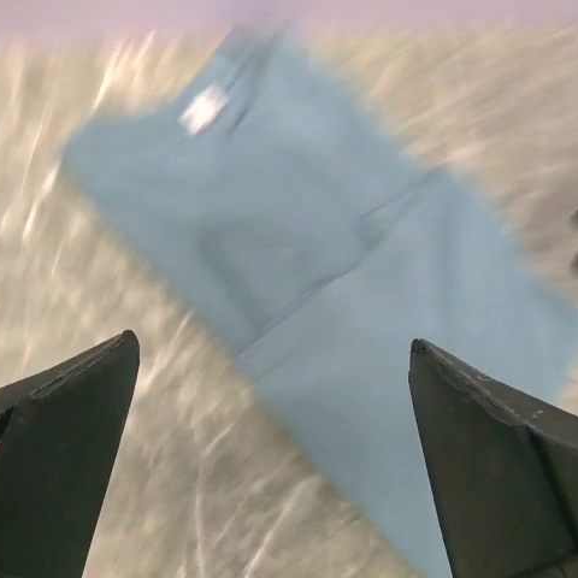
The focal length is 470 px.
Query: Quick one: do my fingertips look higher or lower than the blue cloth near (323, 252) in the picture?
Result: lower
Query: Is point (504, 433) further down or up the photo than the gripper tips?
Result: down
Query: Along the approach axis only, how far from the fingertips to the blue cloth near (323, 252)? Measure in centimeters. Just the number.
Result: 20.5
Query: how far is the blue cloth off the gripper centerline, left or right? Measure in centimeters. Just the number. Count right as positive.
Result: +3.1
